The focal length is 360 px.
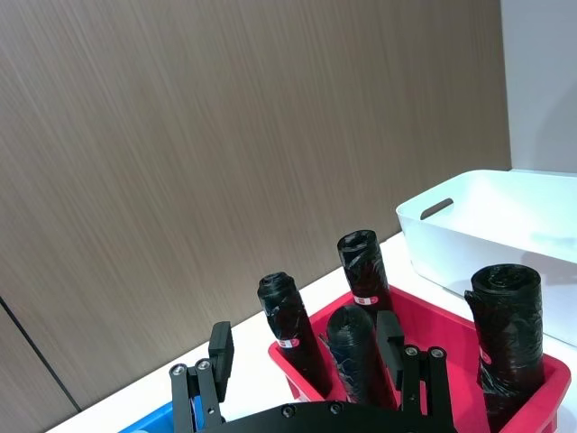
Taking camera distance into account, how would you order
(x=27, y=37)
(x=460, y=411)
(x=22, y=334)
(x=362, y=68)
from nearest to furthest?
(x=460, y=411), (x=27, y=37), (x=22, y=334), (x=362, y=68)

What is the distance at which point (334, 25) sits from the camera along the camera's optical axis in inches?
22.73

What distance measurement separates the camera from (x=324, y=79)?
58.6 centimetres

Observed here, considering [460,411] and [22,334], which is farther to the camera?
[22,334]

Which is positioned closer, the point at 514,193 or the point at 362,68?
the point at 514,193

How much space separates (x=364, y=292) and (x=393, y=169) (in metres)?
0.358

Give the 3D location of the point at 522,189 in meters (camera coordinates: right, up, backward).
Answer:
(0.364, 0.035, -0.552)

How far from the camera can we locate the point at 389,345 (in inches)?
6.25

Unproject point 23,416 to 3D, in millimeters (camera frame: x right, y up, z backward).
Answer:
(-357, -273, -473)

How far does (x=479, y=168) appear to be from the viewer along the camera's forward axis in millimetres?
802

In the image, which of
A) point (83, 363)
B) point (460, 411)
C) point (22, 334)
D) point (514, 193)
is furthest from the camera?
point (514, 193)

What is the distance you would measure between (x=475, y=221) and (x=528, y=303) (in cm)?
40.8

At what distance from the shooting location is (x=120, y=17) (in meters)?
0.444

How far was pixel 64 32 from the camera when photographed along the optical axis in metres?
0.421

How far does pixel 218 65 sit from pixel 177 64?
58mm

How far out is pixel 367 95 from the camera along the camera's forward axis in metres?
0.631

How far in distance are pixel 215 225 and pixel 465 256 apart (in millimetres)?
354

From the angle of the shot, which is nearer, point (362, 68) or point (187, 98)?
point (187, 98)

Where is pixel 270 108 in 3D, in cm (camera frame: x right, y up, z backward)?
(-3.0, 16.2, -55.4)

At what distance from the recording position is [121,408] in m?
0.491

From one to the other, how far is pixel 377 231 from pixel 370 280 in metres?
0.320

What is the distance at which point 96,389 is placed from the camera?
0.510 m

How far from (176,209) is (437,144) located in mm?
532
